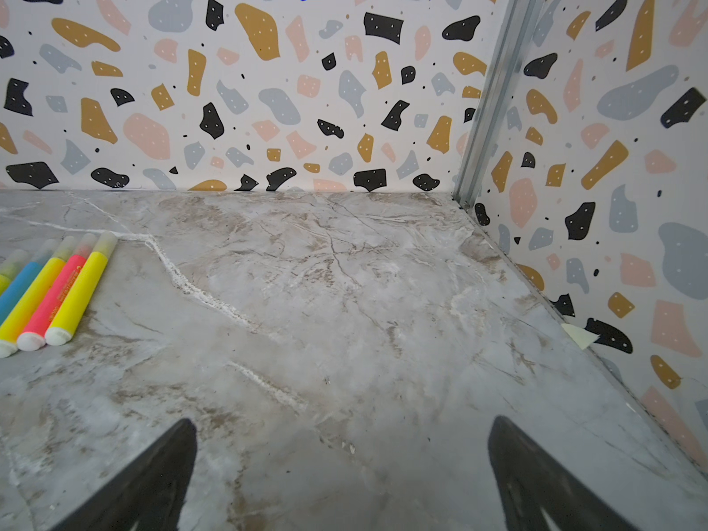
In this image, the frosted cap located at column 9, row 270 sits on the gripper's left.
Straight-line range from the fingertips to the translucent cap located at column 86, row 244: 0.337 meters.
Projected onto the approach axis, the distance from the fingertips to the yellow marker pen located at column 62, row 328 comes to 0.119 meters.
For alignment with the yellow marker pen located at column 62, row 328, the direction of travel is left.
The depth of the frosted cap located at column 9, row 270 is 0.266 meters.
